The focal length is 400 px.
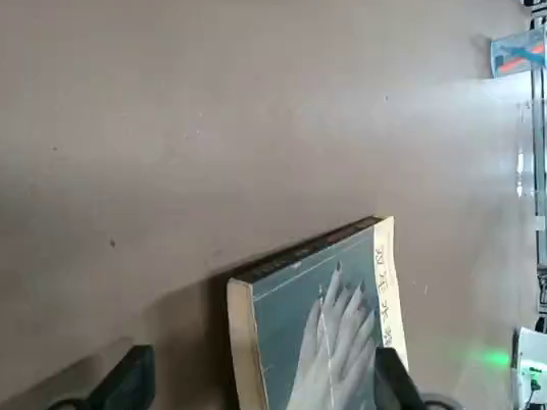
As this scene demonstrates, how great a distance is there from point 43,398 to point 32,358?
0.015 metres

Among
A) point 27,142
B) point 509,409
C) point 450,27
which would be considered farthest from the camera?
point 509,409

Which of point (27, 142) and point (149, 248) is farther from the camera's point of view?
point (149, 248)

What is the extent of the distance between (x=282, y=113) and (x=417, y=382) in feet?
1.121

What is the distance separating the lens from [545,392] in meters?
0.978

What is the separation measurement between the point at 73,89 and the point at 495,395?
0.945m

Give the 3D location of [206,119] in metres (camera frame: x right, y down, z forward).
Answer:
(-0.032, -0.041, 0.196)

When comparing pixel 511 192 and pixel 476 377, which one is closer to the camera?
pixel 476 377

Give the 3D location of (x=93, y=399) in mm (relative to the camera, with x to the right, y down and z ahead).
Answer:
(-49, 53, 107)

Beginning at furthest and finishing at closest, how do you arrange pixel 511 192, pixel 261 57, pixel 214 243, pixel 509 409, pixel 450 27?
1. pixel 511 192
2. pixel 509 409
3. pixel 450 27
4. pixel 261 57
5. pixel 214 243

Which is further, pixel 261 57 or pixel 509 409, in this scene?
pixel 509 409

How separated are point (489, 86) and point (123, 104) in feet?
2.797

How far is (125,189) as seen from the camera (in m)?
0.160

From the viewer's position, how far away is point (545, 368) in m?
0.961

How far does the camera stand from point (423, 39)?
0.469m

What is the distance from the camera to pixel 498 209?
863 mm

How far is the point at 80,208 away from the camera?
14.6 centimetres

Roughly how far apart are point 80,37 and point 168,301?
0.109m

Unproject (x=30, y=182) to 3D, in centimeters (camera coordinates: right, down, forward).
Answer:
(-8.0, -0.7, 13.3)

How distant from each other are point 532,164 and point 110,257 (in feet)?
5.420

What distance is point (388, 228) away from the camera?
12.95 inches

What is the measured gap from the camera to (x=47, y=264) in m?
0.136

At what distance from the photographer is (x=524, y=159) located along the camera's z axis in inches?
49.72
